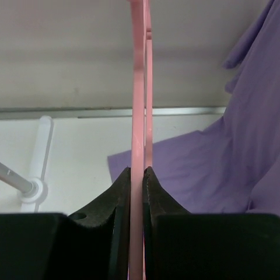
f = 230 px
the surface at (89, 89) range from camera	573 mm
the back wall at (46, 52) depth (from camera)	474 mm
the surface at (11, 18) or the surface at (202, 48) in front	the surface at (11, 18)
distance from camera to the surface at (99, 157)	558 mm
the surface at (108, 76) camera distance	537 mm
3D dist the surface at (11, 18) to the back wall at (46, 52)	83 mm
